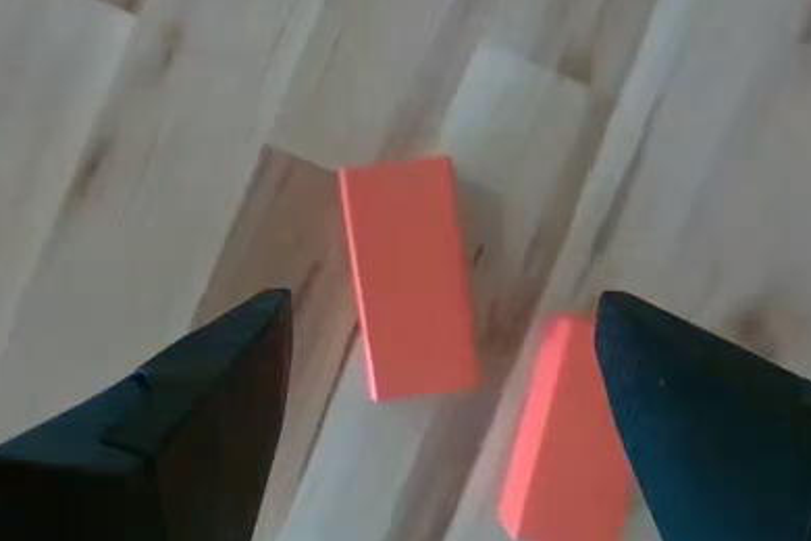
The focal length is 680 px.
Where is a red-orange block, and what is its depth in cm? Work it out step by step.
Position in the image: (398, 194)
Opposite edges: (394, 162), (425, 393)
Apparent span = √((425 − 394)² + (393 − 162)²) = 233 px
Physical span ≈ 6.0 cm
Depth = focal length × physical span ÷ apparent span = 680 × 6.0 ÷ 233 = 17.5 cm
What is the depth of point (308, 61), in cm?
18.3
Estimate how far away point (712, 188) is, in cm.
19.3
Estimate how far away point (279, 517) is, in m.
0.18
